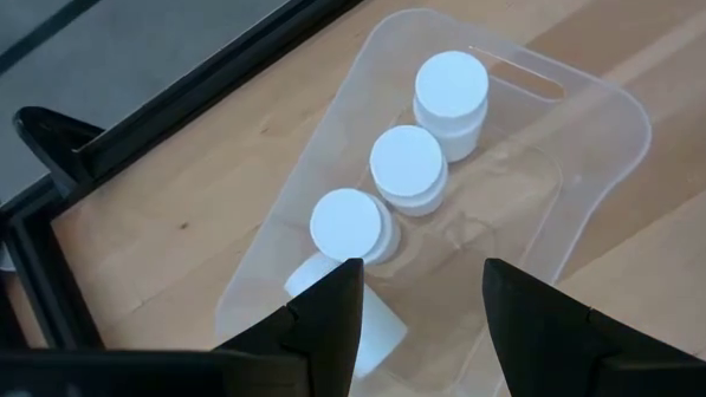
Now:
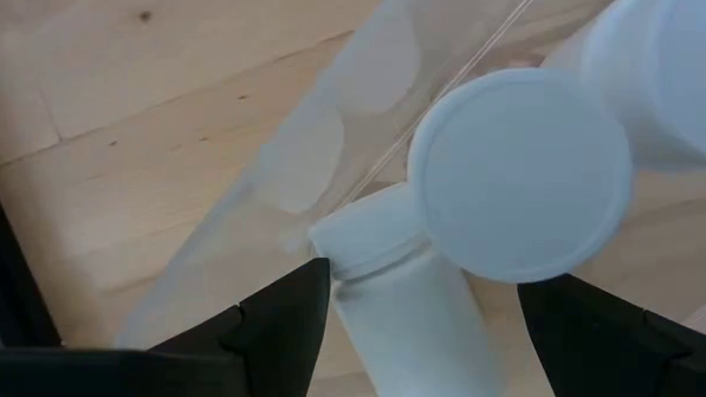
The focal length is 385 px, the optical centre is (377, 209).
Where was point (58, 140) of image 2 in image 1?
[141, 303]
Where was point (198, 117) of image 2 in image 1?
[217, 268]
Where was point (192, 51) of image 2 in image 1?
[210, 236]
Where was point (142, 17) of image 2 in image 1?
[182, 226]
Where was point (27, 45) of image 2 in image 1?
[125, 256]
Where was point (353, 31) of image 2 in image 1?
[287, 206]
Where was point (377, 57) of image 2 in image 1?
[301, 214]
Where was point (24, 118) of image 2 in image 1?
[122, 296]
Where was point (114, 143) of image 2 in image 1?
[173, 295]
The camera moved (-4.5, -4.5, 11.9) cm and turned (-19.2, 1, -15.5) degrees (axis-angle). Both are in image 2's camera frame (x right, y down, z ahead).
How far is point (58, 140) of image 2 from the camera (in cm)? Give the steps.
In image 1: (141, 303)
Lens distortion: small
Without the rotation = (141, 303) rotated by (19.2, -1, 15.5) degrees = (132, 106)
Shift in x = 132 - 58 = 74 px
Pixels from centre = 132 - 377 = -245 px
Depth = (focal length · move right - pixels from centre · move ahead) / shift = (385 · (-4.5) - (-245) · 11.9) / 74 = (-1732.5 - (-2915.5)) / 74 = 1183 / 74 = 16.0 cm
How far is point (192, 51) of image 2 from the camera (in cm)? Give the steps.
In image 1: (210, 236)
Lens distortion: small
Without the rotation = (210, 236) rotated by (19.2, -1, 15.5) degrees = (210, 55)
Shift in x = 210 - 192 = 18 px
Pixels from centre = 210 - 377 = -167 px
Depth = (focal length · move right - pixels from centre · move ahead) / shift = (385 · (-4.5) - (-167) · 11.9) / 18 = (-1732.5 - (-1987.3)) / 18 = 254.8 / 18 = 14.2 cm
